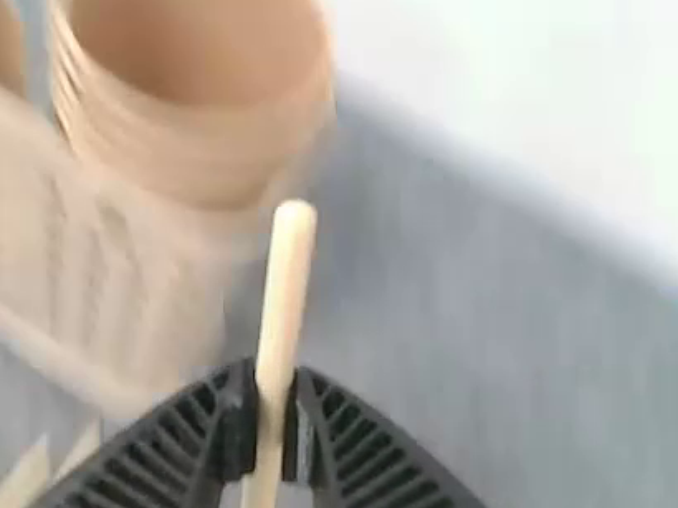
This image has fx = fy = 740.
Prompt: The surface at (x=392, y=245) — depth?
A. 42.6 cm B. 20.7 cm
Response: A.

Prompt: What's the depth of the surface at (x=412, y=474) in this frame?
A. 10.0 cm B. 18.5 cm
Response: A.

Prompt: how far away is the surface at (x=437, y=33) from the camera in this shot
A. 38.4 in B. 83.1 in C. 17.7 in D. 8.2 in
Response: C.

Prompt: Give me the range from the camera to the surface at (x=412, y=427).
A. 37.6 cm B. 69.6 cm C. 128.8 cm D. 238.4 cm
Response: A.

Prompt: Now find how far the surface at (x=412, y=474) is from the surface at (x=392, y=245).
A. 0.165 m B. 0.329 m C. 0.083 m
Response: B.

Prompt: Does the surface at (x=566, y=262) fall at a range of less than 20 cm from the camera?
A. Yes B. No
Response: B.

